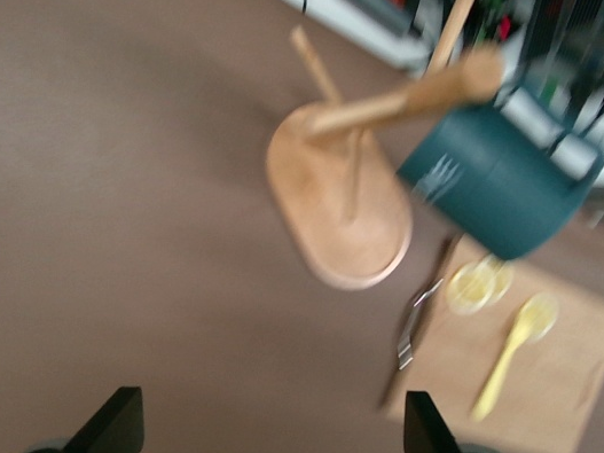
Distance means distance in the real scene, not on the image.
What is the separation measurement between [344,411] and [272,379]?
0.106 metres

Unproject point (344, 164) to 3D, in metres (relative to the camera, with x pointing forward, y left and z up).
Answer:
(0.512, -0.048, 0.070)

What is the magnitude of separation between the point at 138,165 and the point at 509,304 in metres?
0.491

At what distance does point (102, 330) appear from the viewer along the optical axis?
0.454 m

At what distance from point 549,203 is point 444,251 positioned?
311 mm

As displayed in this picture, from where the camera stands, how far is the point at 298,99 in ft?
1.646

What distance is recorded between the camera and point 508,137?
26.6 cm

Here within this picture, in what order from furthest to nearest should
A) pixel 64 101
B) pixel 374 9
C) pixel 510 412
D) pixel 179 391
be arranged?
pixel 510 412 → pixel 374 9 → pixel 179 391 → pixel 64 101

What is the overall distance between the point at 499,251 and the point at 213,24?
0.364 m

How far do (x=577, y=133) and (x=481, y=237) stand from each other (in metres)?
0.083

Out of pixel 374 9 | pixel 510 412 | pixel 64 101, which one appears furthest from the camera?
pixel 510 412

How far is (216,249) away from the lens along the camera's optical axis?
0.484 meters

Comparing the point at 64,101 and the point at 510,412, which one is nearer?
the point at 64,101

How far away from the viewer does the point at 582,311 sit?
0.626 meters

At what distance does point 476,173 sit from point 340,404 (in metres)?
0.375

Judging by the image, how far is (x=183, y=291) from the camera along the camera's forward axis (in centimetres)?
47.6

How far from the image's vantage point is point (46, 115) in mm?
429

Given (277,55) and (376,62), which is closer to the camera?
(277,55)

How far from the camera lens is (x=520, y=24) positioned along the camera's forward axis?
1.879 ft

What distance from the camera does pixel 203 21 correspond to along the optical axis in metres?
0.468

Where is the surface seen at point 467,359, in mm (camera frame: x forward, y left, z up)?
(571, -216, -174)

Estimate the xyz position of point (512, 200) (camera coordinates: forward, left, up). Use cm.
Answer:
(26.7, -12.7, 1.6)
